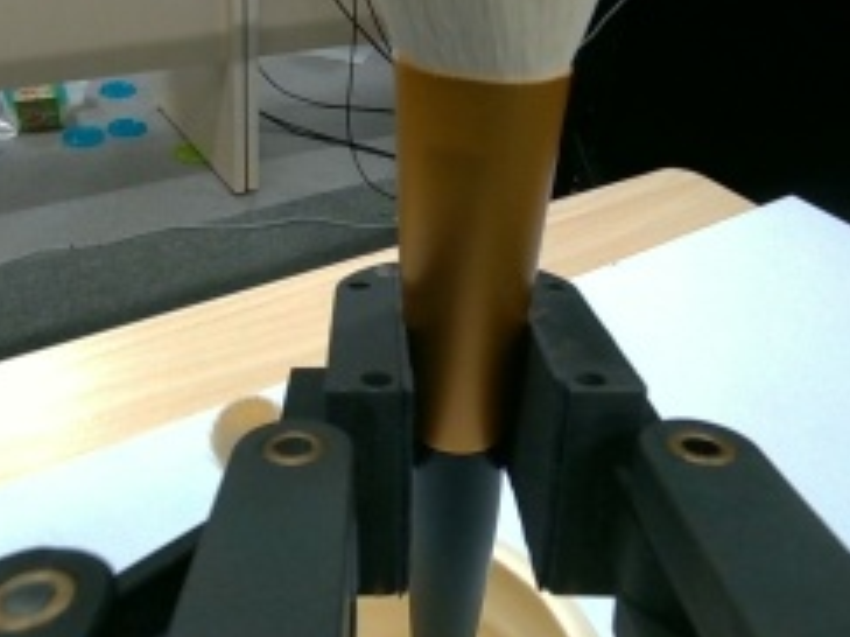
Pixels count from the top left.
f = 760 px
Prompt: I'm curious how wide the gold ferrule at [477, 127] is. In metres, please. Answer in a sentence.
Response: To fit around the gold ferrule at [477, 127], the fingers should spread 0.016 metres.

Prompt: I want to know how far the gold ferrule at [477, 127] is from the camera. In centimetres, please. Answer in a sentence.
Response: From where the picture was taken, the gold ferrule at [477, 127] is about 7.6 centimetres away.

